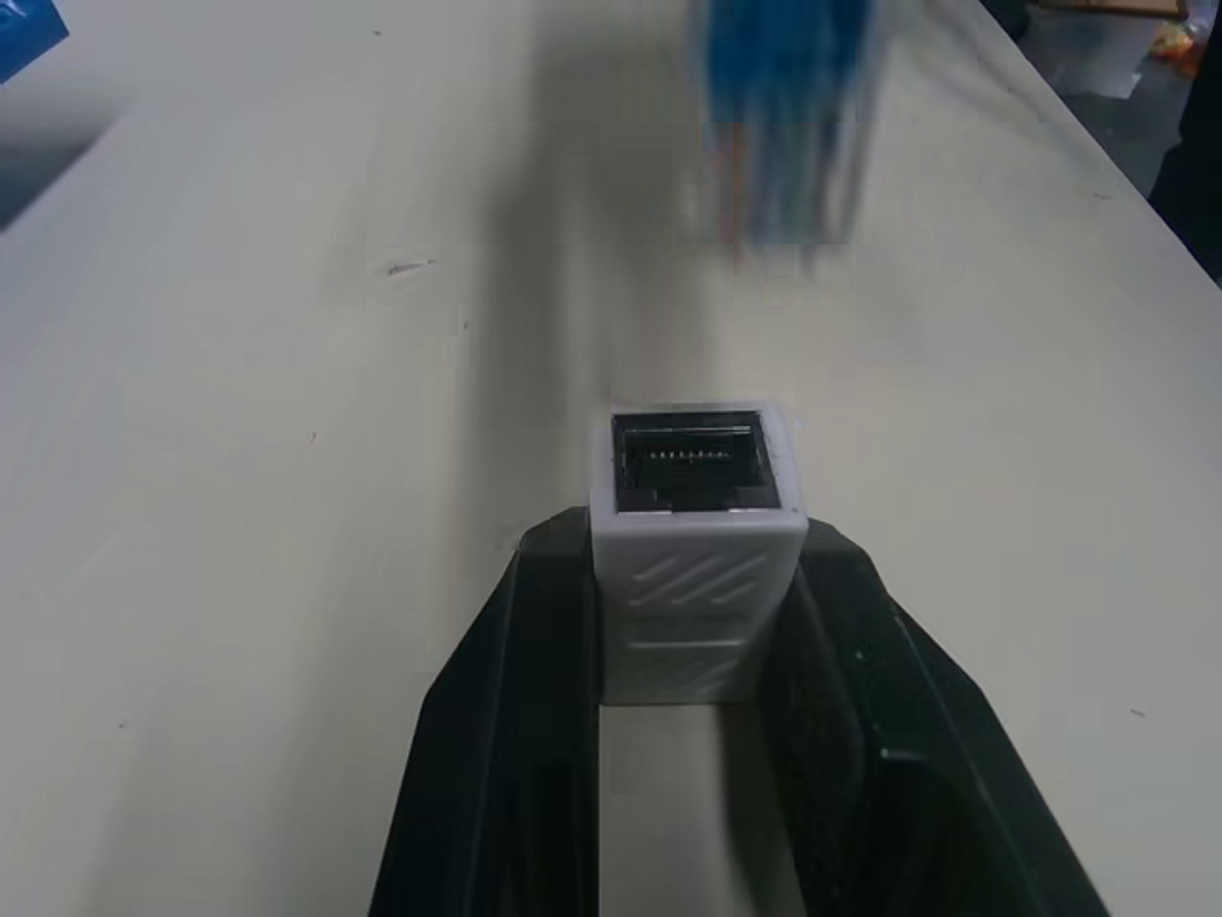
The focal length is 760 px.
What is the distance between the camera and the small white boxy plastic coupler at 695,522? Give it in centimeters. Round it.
Roughly 7 cm.
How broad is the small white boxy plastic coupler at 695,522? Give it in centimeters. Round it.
Roughly 2 cm.
